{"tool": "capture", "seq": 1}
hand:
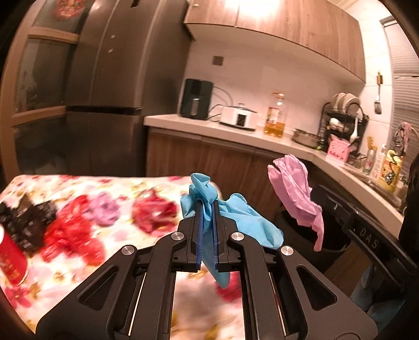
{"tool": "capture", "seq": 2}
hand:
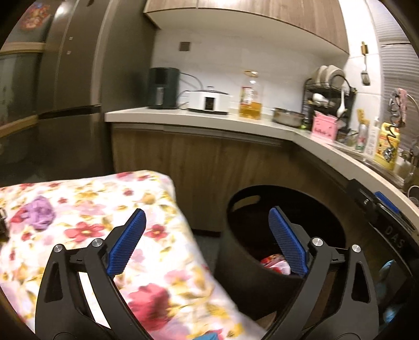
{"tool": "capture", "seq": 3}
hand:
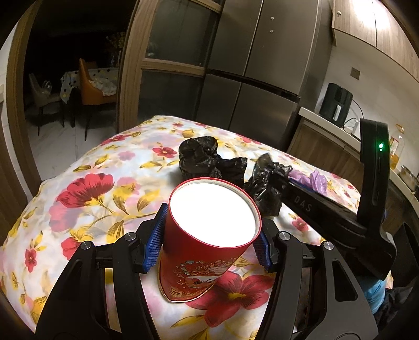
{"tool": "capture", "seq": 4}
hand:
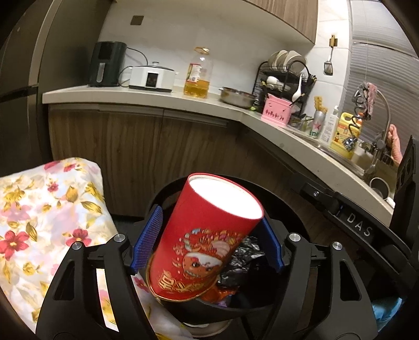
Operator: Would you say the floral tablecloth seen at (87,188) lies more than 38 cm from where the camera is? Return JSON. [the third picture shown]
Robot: {"estimate": false}
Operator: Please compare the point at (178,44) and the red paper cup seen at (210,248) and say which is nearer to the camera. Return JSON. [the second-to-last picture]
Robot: {"estimate": "red paper cup seen at (210,248)"}
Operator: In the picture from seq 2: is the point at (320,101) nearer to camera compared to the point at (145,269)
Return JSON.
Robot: {"estimate": false}
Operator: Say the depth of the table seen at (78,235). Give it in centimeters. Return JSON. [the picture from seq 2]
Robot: {"estimate_cm": 19.7}
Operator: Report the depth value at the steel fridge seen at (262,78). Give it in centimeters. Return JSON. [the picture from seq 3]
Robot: {"estimate_cm": 78.2}
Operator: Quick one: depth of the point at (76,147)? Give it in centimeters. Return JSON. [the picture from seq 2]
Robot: {"estimate_cm": 66.8}
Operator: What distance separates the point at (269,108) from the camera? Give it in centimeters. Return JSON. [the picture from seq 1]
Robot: {"estimate_cm": 109.0}
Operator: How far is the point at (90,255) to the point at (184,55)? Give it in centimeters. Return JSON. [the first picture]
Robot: {"estimate_cm": 141.6}
